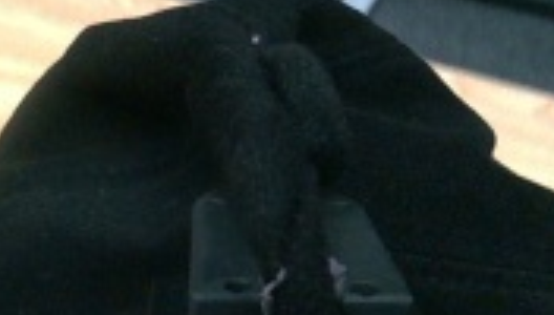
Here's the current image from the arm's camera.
**depth from camera for point (136,11)
Give it in cm. Just the number.**
49.0

**Depth to point (473,55), please. Give it in cm. Just the number.**
164.4

**Point (505,45) vs point (391,313): how much deeper into the scene is the first? Give it in cm. Just the number.**
160.8

**i need the depth for point (379,281)
Give it in cm. Just the number.**
8.7

**Distance of point (136,7) from camera < 30cm? (Y/N)**
N.

**What's the length of the vector from point (379,281) to point (391,313)? Give it in cm. Just the number.**
0.5

